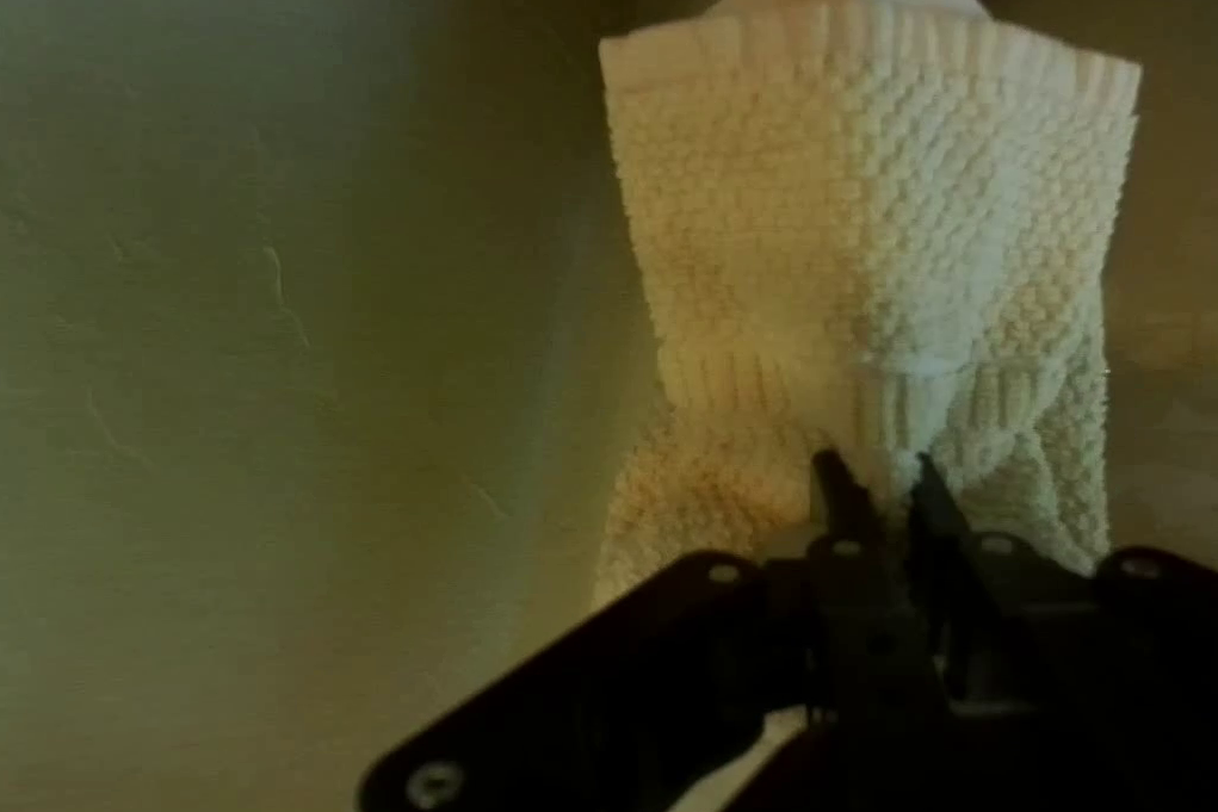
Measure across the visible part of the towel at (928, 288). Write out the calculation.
Physical size ≈ 8.8 cm
Opposite edges: (643, 286), (1101, 290)
Apparent size = sqrt((1101 - 643)^2 + (290 - 286)^2) = 458 px
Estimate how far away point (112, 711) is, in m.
0.260
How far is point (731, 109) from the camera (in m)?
0.150
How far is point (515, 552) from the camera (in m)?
0.495
